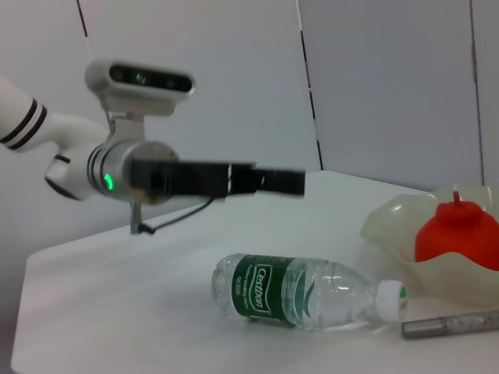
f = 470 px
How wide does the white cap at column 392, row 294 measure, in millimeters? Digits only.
25
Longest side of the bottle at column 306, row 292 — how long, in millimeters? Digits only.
177
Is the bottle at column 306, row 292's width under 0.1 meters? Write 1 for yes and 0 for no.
1
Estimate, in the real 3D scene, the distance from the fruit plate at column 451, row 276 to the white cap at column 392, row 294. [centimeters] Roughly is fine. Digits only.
6
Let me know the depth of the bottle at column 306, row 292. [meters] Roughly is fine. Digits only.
0.40
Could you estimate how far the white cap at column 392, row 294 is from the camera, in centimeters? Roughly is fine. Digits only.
38
